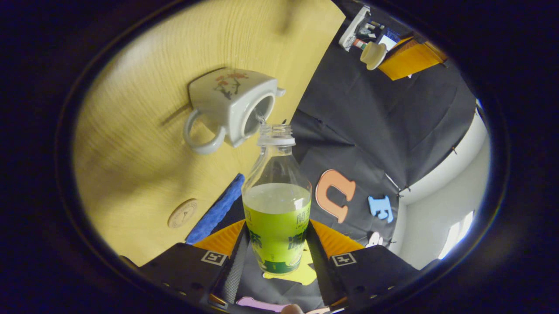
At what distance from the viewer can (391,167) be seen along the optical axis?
0.808 meters

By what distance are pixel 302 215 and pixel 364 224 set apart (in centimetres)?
91.6

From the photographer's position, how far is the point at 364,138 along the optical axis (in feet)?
2.781

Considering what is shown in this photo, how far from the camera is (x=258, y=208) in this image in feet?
0.305

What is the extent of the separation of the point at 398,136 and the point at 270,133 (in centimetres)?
110.9

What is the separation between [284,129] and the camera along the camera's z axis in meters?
0.103

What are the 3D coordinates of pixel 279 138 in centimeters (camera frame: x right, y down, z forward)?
(-0.1, -1.9, 10.2)

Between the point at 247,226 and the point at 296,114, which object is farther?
the point at 296,114

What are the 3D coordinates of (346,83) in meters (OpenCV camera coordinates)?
(0.461, -0.613, 0.760)

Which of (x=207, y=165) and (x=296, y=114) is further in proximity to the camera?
(x=296, y=114)

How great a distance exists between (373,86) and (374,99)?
0.452ft

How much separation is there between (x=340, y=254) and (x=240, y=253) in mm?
71

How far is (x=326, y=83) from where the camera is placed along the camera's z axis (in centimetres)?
76.6

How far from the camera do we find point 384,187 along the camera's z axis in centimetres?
91.7

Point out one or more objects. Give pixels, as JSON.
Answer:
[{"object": "green-labelled water bottle", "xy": [277, 209]}, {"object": "teapot lid", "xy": [372, 55]}, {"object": "round coaster", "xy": [182, 213]}]

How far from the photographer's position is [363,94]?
0.752 metres

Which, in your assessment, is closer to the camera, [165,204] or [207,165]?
[165,204]

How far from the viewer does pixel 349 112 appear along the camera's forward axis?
2.502ft
